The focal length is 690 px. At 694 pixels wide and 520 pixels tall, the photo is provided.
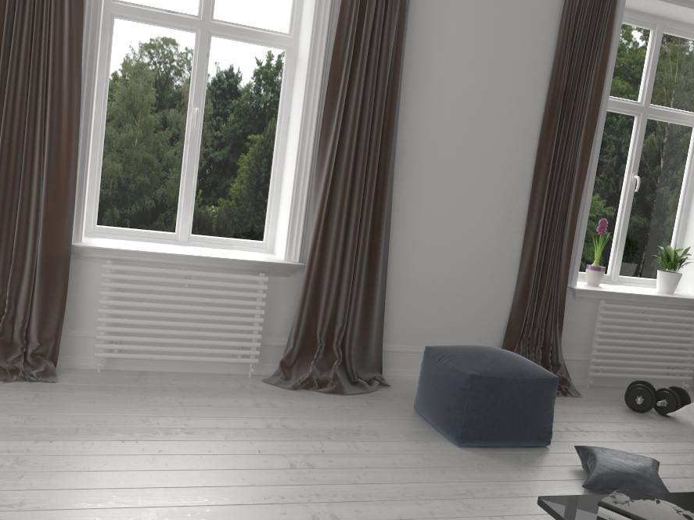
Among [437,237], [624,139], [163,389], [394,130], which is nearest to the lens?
[163,389]

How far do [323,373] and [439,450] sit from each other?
0.95m

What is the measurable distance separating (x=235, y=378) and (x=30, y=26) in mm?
2086

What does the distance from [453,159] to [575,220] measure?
36.3 inches

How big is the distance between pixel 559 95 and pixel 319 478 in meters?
2.85

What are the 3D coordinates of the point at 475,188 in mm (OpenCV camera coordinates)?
(798, -443, 4335)

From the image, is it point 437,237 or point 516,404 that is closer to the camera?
point 516,404

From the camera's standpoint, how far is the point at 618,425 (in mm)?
3987

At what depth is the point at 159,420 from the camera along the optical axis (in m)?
3.14

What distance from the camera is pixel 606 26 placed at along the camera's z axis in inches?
172

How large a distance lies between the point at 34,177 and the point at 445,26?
2.44m

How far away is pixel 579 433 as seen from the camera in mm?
3753

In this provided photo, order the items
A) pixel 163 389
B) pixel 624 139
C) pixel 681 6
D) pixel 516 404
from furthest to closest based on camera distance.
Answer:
pixel 624 139, pixel 681 6, pixel 163 389, pixel 516 404

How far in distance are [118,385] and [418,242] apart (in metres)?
1.92

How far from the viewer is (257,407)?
349cm

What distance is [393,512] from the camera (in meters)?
2.55

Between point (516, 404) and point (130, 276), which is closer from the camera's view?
point (516, 404)

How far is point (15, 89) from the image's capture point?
3339 mm

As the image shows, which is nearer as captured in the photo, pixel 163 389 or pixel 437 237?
pixel 163 389

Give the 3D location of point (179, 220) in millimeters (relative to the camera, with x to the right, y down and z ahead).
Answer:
(-997, -233, 4121)

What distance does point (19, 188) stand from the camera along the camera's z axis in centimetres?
342

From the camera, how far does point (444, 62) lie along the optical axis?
4.14 metres

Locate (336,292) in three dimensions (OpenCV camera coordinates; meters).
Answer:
(-0.06, 0.19, 4.02)
